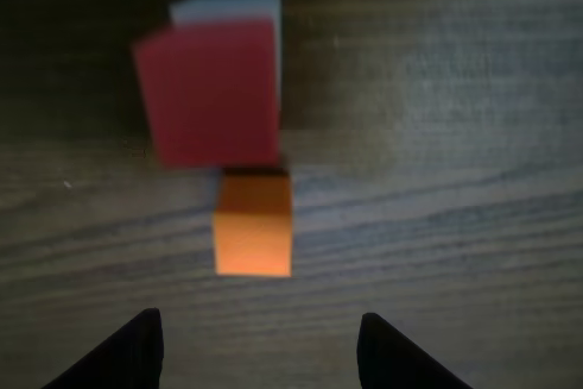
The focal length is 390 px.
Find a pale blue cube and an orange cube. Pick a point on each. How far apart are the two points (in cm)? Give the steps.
Pale blue cube: pixel (228, 6), depth ≈ 10.7 cm
Orange cube: pixel (253, 225), depth ≈ 12.3 cm
Difference in the image plane ≈ 6.3 cm
Depth difference = 12.3 − 10.7 = 1.6 cm
Total distance = √(difference in the image plane² + depth difference²) = √(6.3² + 1.6²) = 6.5 cm
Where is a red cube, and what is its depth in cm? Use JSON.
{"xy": [210, 91], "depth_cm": 7.5}
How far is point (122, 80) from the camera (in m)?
0.127
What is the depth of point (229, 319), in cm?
18.4
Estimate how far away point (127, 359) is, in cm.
7.6
